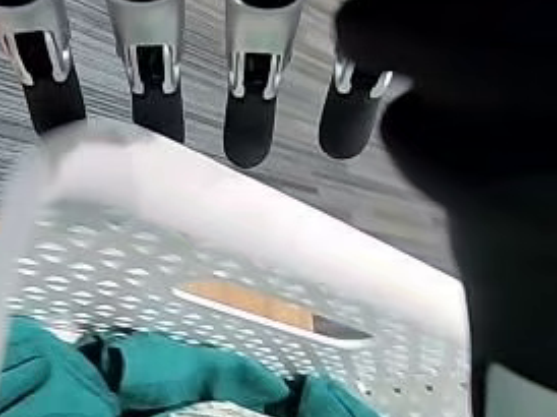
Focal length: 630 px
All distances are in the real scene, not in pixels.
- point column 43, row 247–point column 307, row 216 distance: 8.5 centimetres
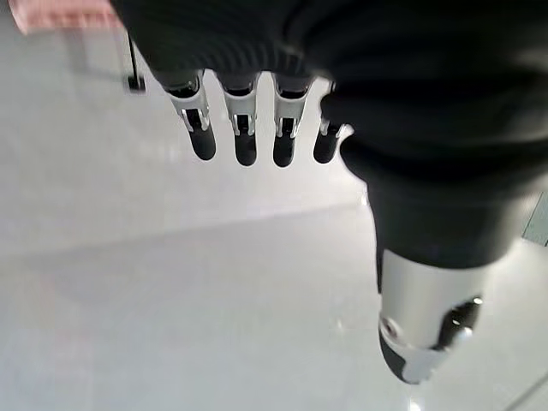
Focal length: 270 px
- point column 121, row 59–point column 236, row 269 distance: 78.5 centimetres
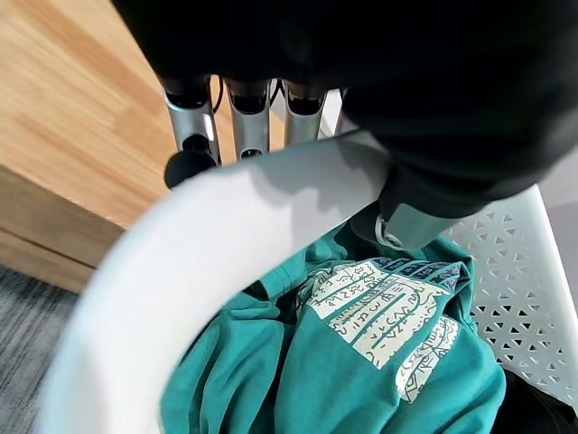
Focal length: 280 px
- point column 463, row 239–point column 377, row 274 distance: 9.3 centimetres
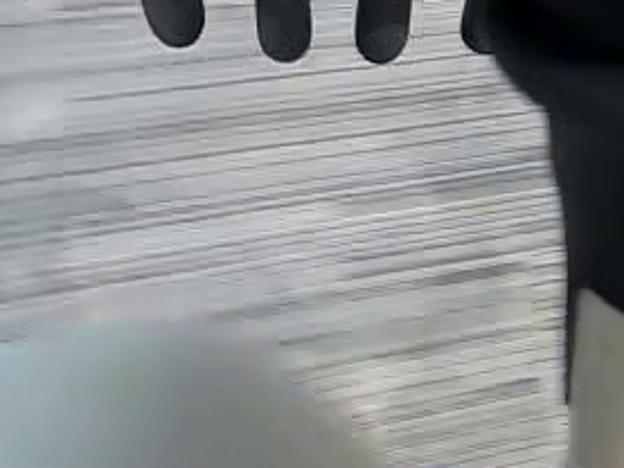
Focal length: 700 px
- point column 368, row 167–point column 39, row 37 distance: 30.1 centimetres
